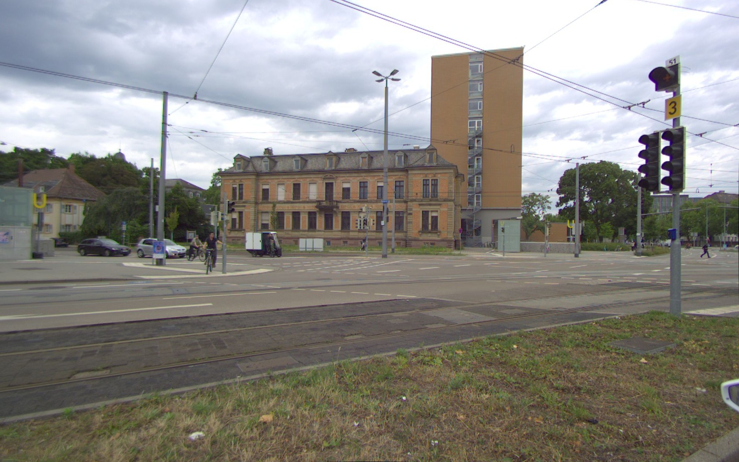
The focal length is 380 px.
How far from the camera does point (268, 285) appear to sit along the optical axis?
1171 cm

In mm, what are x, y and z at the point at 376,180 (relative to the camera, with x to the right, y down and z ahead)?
(537, -7238, 53805)

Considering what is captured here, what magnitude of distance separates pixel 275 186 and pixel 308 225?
7.74m

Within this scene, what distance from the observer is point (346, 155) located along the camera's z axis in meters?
57.1

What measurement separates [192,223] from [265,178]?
61.8 feet

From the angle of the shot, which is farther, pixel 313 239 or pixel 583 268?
pixel 313 239

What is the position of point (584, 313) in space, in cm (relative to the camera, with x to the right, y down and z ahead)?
(433, 157, 775)

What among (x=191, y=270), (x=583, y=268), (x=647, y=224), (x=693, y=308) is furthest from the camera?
(x=647, y=224)

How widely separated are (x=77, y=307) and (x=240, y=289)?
146 inches

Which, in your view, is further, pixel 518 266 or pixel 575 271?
pixel 518 266

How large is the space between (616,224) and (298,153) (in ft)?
198

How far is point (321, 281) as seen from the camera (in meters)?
12.8

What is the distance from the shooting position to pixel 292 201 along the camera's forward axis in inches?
2232

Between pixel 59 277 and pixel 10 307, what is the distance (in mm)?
6414

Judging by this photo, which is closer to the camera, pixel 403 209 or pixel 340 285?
pixel 340 285

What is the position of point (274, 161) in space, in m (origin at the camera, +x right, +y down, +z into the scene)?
(-15.38, -10.85, 59.35)

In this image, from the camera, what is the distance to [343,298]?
9224 mm

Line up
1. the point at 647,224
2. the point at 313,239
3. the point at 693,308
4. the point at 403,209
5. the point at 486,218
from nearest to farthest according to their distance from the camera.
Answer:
the point at 693,308
the point at 313,239
the point at 403,209
the point at 647,224
the point at 486,218

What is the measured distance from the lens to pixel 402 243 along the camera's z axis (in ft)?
171

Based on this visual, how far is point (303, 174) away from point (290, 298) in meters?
48.8

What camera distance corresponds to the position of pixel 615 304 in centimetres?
899

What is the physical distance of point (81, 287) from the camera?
1076cm

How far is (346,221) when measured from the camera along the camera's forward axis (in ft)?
196
